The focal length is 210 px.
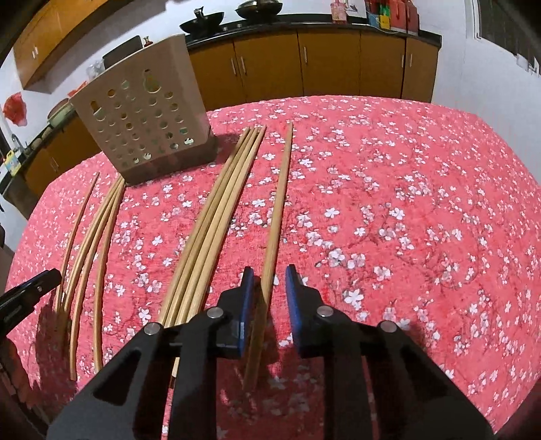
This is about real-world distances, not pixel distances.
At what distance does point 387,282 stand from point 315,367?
0.07 metres

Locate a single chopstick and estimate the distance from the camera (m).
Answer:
(281, 196), 0.168 m

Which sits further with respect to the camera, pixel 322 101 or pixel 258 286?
pixel 322 101

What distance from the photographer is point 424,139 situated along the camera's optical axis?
0.20 metres

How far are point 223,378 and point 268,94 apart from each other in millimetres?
1390

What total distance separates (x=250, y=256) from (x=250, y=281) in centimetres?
3.7

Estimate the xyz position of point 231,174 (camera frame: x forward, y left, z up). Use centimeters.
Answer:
(19.1, 3.6, 4.3)

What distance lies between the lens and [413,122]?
0.23 meters

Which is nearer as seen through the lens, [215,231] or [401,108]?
[215,231]

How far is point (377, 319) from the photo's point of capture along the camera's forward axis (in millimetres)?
102

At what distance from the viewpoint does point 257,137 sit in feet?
0.74

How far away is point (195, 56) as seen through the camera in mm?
876

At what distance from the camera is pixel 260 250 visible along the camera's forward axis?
5.61 inches

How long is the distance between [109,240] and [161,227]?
0.07 meters

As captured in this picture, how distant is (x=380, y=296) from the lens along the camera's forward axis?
0.362ft

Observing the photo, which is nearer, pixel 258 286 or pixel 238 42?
pixel 258 286

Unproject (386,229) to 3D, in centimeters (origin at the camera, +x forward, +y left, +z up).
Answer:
(13.6, -8.6, -0.7)

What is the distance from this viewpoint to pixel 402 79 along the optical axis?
1037 millimetres

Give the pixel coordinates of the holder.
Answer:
(142, 112)
